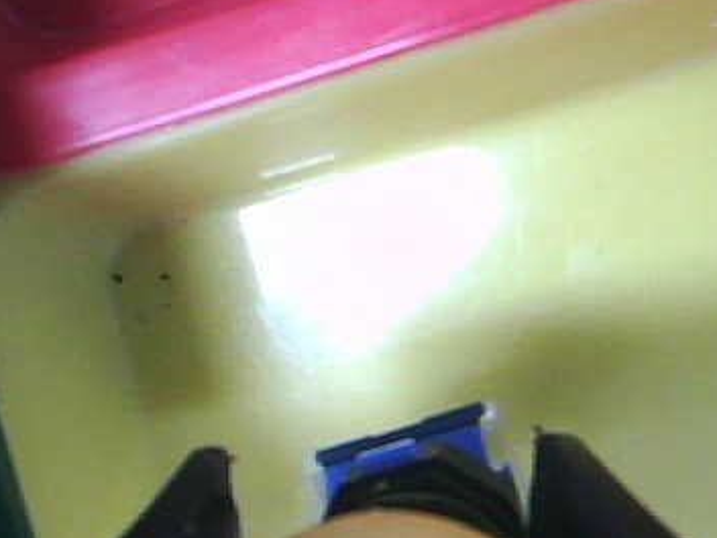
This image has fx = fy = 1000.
If the red tray located at (68, 11) is the target, which direction of camera turn would correct the aim, left or right? Format: JSON
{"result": "left"}

If you were moving the red tray located at (68, 11) instead, would you move it right or left, as the camera sees it, to put it dead centre? Format: JSON
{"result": "right"}

With the gripper at the image centre, which of its sides is less likely to bump the yellow tray located at (701, 214), right or left? Format: JSON
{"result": "left"}

